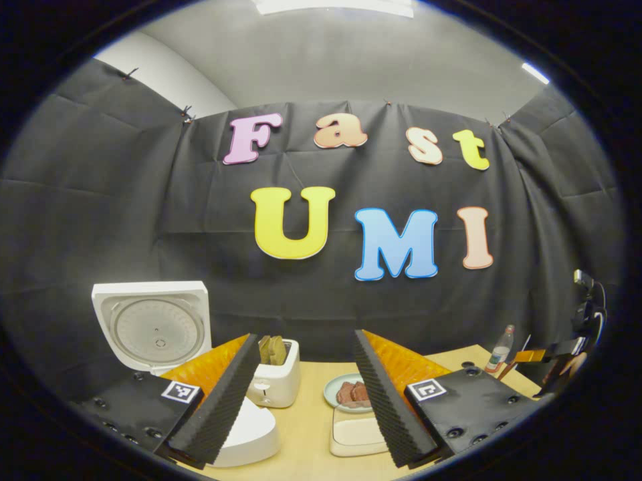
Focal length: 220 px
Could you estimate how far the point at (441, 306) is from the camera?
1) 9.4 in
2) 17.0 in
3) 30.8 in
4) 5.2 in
3
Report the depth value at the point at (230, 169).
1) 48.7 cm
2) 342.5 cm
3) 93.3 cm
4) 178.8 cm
3
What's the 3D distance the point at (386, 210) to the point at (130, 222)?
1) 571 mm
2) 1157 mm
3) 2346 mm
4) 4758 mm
2
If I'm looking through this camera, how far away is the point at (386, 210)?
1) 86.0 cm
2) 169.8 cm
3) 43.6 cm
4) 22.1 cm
1
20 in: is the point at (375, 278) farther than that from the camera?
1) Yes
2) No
1
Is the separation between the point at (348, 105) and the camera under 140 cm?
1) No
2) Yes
2
